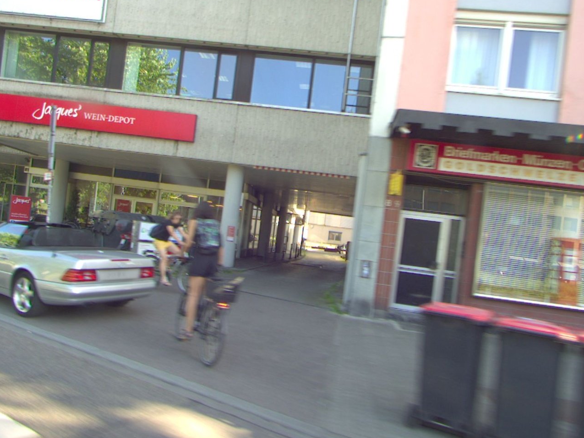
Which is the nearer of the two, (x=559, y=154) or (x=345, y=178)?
(x=559, y=154)

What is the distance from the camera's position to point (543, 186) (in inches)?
355

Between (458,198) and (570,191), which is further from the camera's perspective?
(458,198)

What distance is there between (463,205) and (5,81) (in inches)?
627

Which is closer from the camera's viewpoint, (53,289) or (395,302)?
(53,289)

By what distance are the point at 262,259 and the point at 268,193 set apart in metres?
3.72

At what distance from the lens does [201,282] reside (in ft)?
18.1

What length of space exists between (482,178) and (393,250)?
220 cm

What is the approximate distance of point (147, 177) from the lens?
21940mm

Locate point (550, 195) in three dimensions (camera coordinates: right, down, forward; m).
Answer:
(5.32, -0.45, 9.40)

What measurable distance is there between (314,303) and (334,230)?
6060 cm

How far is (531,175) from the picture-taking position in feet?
29.1

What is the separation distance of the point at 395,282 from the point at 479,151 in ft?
10.2

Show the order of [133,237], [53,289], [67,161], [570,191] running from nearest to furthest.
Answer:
[53,289] → [570,191] → [133,237] → [67,161]

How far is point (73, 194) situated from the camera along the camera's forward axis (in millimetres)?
21375

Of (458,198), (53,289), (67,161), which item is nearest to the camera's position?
(53,289)

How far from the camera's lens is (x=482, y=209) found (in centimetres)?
913

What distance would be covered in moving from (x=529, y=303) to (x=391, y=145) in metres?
4.01

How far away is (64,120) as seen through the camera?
15759 millimetres

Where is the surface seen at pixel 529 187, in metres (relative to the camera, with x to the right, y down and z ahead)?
(4.65, -0.59, 8.95)

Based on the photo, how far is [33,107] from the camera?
15.9 metres

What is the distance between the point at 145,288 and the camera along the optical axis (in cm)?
704

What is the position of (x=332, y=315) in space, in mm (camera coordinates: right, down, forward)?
(815, 1878, 9025)
